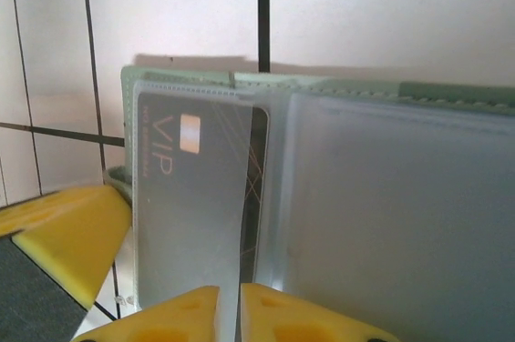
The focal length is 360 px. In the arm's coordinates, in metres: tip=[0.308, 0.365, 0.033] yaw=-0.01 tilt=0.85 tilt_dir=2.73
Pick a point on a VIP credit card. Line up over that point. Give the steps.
VIP credit card: at (192, 212)
Going straight down, the gripper lands at: (257, 288)
Gap right in the image: about -0.024 m
Gap up in the image: about 0.018 m
Image right, in the arm's axes = (cos(yaw), sin(yaw)) = (cos(-0.01), sin(-0.01)) = (1.000, -0.010)
Image up, in the arm's axes = (-sin(yaw), cos(yaw)) = (0.010, 1.000)
Move = gap right * image right + gap up * image up = -0.024 * (1.000, -0.010) + 0.018 * (0.010, 1.000) = (-0.024, 0.018) m
Goal = tip + move = (0.308, 0.365) + (-0.024, 0.018) = (0.284, 0.383) m
Length of the move = sqrt((-0.024)^2 + 0.018^2) = 0.030 m
Lined up already (within 0.02 m)? 0.030 >= 0.02, so no
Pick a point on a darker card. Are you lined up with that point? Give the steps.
Darker card: at (251, 212)
Going straight down, the gripper lands at: (257, 288)
Gap right in the image: about -0.001 m
Gap up in the image: about 0.022 m
Image right, in the arm's axes = (cos(yaw), sin(yaw)) = (cos(-0.01), sin(-0.01)) = (1.000, -0.010)
Image up, in the arm's axes = (-sin(yaw), cos(yaw)) = (0.010, 1.000)
Move = gap right * image right + gap up * image up = -0.001 * (1.000, -0.010) + 0.022 * (0.010, 1.000) = (-0.001, 0.022) m
Goal = tip + move = (0.308, 0.365) + (-0.001, 0.022) = (0.307, 0.387) m
Length of the move = sqrt((-0.001)^2 + 0.022^2) = 0.022 m
Lined up (within 0.02 m)? 0.022 >= 0.02, so no
